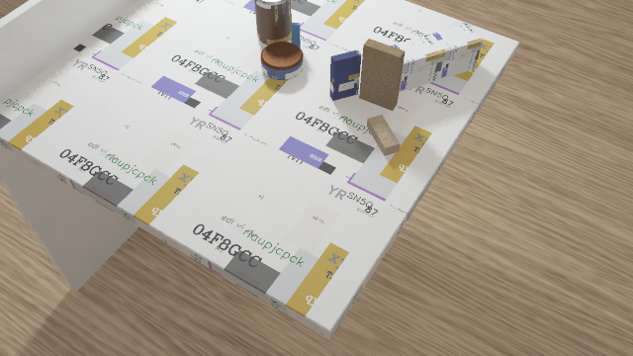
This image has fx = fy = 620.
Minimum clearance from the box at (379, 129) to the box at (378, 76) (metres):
0.037 m
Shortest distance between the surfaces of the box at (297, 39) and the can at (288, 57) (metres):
0.014 m
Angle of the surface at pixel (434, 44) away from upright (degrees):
90°
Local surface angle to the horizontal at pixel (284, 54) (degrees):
0°
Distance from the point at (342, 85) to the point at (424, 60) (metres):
0.163 m
